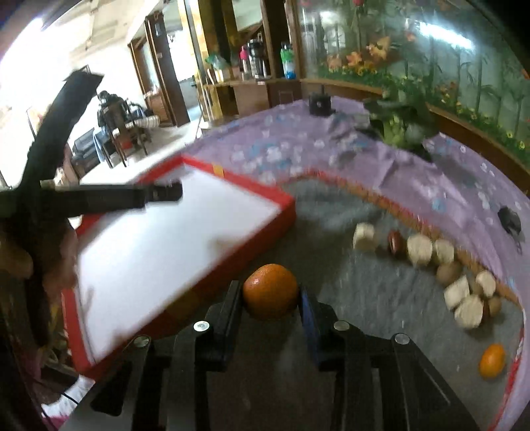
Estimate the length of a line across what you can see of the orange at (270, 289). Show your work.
Actual size ≈ 3.2 cm
Edges: (269, 264), (273, 320)
Size in pixels = √((273 - 269)² + (320 - 264)²) = 56 px
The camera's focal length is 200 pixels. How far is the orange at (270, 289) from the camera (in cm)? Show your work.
Distance from the camera = focal length · actual size / size in pixels = 200 · 3.2 / 56 = 11.4 cm
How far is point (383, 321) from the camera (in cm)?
13.5
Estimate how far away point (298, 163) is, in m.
0.298
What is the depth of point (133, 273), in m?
0.182
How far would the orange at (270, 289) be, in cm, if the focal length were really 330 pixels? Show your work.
Distance from the camera = focal length · actual size / size in pixels = 330 · 3.2 / 56 = 18.9 cm
